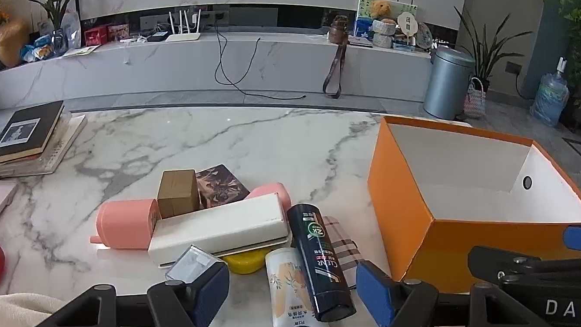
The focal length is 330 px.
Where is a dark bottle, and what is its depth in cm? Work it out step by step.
Position in the image: (321, 261)
Edge pixels: (303, 267), (336, 256)
Apparent size = √((336 - 303)² + (267 - 256)²) = 35 px
True size ≈ 3.6 cm
Depth = focal length × true size / apparent size = 330 × 3.6 / 35 = 33.9 cm
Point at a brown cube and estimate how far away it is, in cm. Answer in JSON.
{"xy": [177, 193], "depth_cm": 37.0}
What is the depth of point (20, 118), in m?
0.521
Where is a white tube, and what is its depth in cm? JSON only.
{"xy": [295, 301], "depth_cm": 31.1}
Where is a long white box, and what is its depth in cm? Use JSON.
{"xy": [221, 233], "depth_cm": 33.4}
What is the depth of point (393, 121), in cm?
43.3
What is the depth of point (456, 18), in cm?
178.7
